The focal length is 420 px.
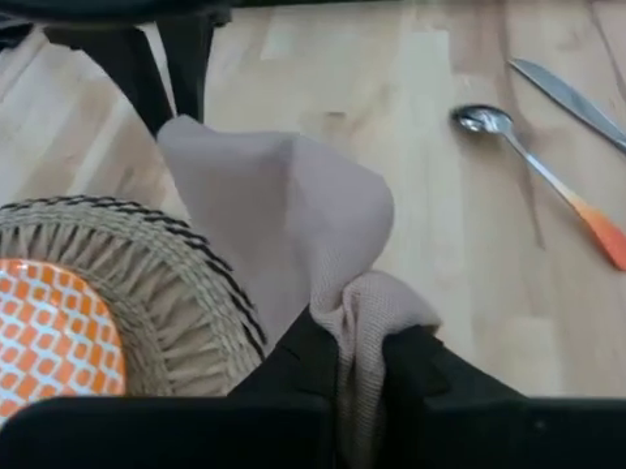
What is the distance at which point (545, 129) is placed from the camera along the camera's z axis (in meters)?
0.320

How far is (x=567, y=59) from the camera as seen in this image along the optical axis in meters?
0.361

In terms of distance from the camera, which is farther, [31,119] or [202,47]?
[31,119]

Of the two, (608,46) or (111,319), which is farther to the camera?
(608,46)

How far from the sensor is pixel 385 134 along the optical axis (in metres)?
0.335

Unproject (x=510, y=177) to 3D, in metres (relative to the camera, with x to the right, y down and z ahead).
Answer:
(0.139, -0.040, 0.299)

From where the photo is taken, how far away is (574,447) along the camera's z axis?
0.115 ft

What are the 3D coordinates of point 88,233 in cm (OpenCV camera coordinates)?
(-16.6, -0.1, 30.6)

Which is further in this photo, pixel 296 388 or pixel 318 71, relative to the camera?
pixel 318 71

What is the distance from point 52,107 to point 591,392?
0.487 meters

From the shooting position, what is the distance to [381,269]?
27.0cm

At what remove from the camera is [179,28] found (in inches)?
6.93

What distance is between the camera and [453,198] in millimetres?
294

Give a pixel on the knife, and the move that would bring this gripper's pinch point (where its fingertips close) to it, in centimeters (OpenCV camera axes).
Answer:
(595, 116), offset (20.5, -10.8, 21.1)

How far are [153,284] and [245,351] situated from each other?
8.2 centimetres

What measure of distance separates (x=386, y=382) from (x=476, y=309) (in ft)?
0.648

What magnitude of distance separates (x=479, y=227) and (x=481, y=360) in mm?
89

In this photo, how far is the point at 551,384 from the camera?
0.222 metres

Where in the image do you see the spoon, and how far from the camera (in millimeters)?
(535, 170), 301 millimeters
